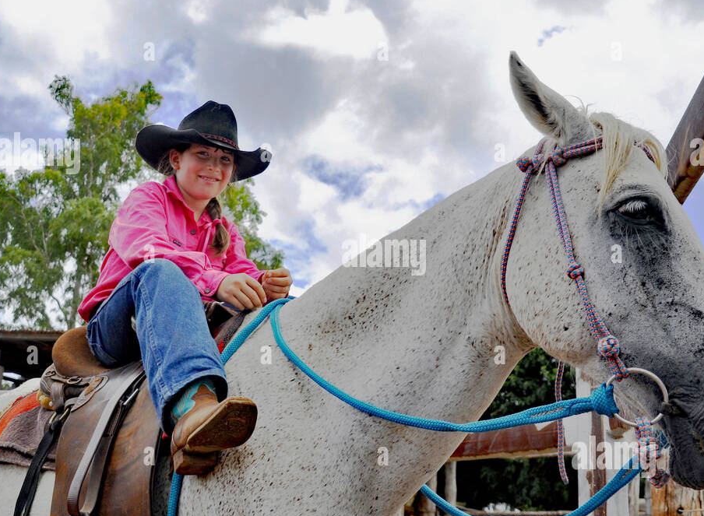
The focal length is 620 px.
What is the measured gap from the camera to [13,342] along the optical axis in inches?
521

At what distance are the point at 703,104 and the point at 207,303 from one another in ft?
6.07

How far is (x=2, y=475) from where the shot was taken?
2597mm

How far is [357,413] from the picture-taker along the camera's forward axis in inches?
69.7

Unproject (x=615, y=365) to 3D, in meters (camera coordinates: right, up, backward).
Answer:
(0.65, -0.27, -1.50)

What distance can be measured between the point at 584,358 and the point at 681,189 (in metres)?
1.18

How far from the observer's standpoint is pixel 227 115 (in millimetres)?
2807

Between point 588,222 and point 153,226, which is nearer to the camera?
point 588,222

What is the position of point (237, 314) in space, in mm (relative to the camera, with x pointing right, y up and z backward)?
(-414, -208, -2269)

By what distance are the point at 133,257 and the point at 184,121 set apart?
806mm

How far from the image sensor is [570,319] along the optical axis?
1.59m

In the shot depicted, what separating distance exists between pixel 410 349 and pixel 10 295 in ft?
67.7

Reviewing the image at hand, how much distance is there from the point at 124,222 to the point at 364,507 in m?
1.41

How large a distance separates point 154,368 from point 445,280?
0.92 metres

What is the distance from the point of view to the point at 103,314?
7.55 ft

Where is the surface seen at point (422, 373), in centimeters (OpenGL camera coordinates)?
(20, -33, -177)

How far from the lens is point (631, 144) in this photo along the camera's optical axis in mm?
1742

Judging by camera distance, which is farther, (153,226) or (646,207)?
(153,226)

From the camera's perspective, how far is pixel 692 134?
2.20m

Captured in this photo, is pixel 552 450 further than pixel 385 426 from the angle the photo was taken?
Yes

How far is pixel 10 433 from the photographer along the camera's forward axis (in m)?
2.61

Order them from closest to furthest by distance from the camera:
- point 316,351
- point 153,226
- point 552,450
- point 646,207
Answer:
point 646,207
point 316,351
point 153,226
point 552,450

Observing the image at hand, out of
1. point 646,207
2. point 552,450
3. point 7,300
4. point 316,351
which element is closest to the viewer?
point 646,207
